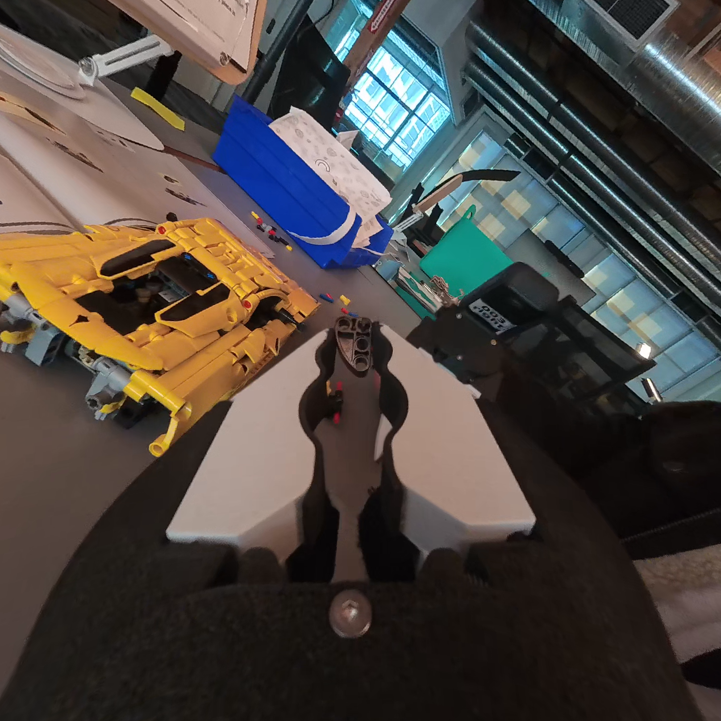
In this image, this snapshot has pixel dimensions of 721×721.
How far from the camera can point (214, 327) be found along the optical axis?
0.639 feet

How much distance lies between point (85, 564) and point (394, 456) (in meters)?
0.057

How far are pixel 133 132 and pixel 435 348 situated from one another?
17.82 inches

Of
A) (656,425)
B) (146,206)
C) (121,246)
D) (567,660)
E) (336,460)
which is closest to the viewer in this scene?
(567,660)

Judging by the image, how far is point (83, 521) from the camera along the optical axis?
5.61 inches

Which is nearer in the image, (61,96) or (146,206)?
(146,206)

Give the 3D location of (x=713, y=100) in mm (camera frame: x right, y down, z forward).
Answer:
(2522, -1859, 2603)

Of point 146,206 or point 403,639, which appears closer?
point 403,639

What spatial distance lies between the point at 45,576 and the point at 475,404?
15.7 centimetres

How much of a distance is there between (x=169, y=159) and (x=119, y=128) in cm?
5.9

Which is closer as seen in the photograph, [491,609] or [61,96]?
[491,609]

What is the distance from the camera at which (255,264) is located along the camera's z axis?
0.252m

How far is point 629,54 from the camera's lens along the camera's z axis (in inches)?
104.51

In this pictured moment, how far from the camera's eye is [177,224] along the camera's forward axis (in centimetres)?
21.9

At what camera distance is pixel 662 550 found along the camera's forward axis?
0.273 m

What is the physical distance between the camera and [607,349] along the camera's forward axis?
1193 millimetres

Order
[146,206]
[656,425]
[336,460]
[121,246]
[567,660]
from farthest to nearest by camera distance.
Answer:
[656,425] → [146,206] → [336,460] → [121,246] → [567,660]

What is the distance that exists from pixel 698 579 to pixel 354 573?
24.1cm

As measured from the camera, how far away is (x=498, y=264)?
137.9 cm

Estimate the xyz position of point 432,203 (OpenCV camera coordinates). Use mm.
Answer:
(325, -708, 1638)

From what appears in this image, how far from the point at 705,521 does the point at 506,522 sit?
0.310m

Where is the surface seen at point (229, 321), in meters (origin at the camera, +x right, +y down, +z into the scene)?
(-0.076, -0.023, 0.209)

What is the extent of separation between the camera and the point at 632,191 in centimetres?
471.7
